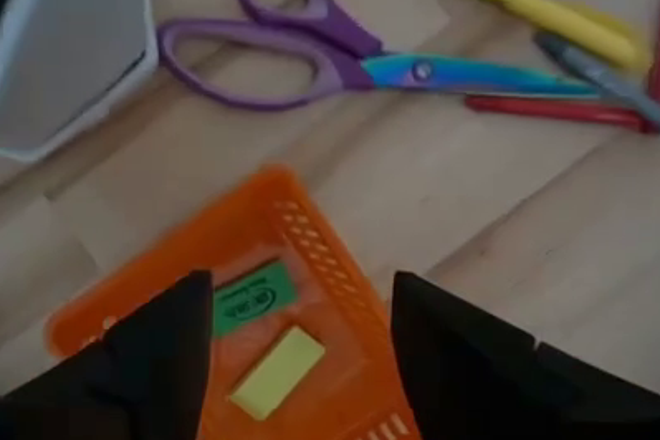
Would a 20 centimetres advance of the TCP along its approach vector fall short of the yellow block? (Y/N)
N
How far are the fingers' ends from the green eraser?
Approximately 14.5 centimetres
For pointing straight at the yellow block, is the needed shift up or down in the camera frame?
Down
